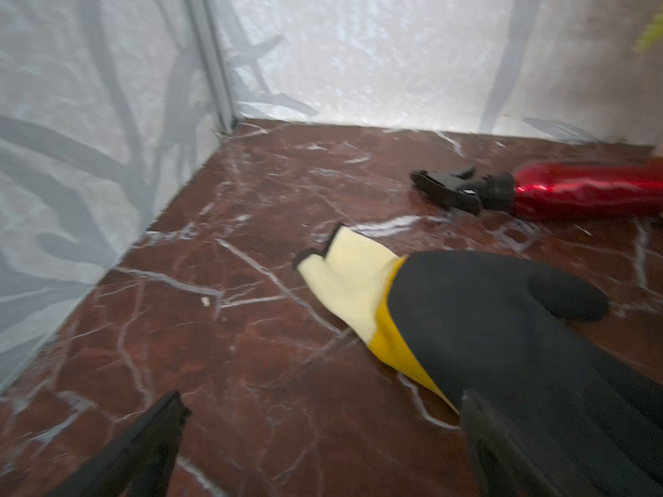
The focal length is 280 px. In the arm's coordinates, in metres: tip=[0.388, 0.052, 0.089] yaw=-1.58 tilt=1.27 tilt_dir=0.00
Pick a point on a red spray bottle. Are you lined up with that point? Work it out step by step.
Red spray bottle: pixel (550, 188)
Spot straight below the gripper: (325, 458)
Error right in the image ≈ 0.189 m
Error up in the image ≈ 0.162 m
Image right, in the arm's axes = (cos(yaw), sin(yaw)) = (cos(-1.58), sin(-1.58)) = (-0.009, -1.000)
Image up, in the arm's axes = (-sin(yaw), cos(yaw)) = (1.000, -0.009)
Move = error right × image right + error up × image up = 0.189 × (-0.009, -1.000) + 0.162 × (1.000, -0.009) = (0.160, -0.190) m
New position = tip + move = (0.388, 0.052) + (0.160, -0.190) = (0.548, -0.138) m
Length of the move = √(0.160² + (-0.190)²) = 0.248 m
Lined up (within 0.02 m)? 0.248 ≥ 0.02, so no
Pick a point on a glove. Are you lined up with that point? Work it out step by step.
Glove: pixel (456, 315)
Spot straight below the gripper: (325, 458)
Error right in the image ≈ 0.078 m
Error up in the image ≈ 0.058 m
Image right, in the arm's axes = (cos(yaw), sin(yaw)) = (cos(-1.58), sin(-1.58)) = (-0.009, -1.000)
Image up, in the arm's axes = (-sin(yaw), cos(yaw)) = (1.000, -0.009)
Move = error right × image right + error up × image up = 0.078 × (-0.009, -1.000) + 0.058 × (1.000, -0.009) = (0.057, -0.079) m
New position = tip + move = (0.388, 0.052) + (0.057, -0.079) = (0.445, -0.027) m
Length of the move = √(0.057² + (-0.079)²) = 0.097 m
Lined up (within 0.02 m)? 0.097 ≥ 0.02, so no
